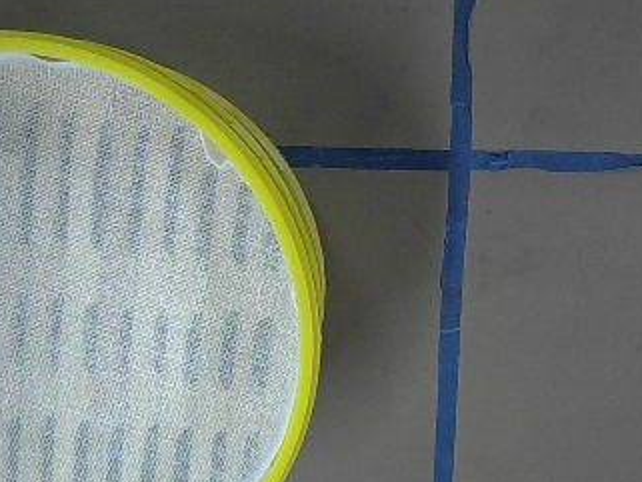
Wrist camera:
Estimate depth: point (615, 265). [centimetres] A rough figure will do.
45 centimeters

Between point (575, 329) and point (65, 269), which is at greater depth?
Point (575, 329)

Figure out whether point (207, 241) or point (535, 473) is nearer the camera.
Point (207, 241)

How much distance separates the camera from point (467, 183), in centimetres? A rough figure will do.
44 centimeters

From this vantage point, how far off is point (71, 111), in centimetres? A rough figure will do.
35 centimeters

